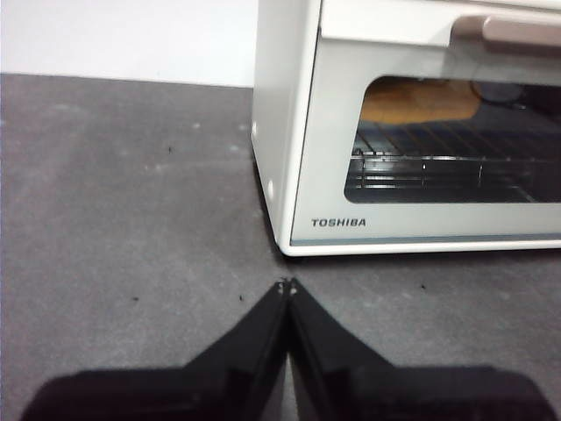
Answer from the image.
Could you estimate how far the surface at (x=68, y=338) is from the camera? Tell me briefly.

Close to 24.3 cm.

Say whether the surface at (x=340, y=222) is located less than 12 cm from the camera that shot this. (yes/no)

No.

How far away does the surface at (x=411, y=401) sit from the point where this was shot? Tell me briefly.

Roughly 5.1 cm.

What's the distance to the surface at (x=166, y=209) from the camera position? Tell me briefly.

Looks like 36.6 cm.

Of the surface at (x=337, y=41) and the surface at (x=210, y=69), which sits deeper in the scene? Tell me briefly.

That's the surface at (x=210, y=69).

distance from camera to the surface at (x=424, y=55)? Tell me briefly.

Maybe 22.4 cm.

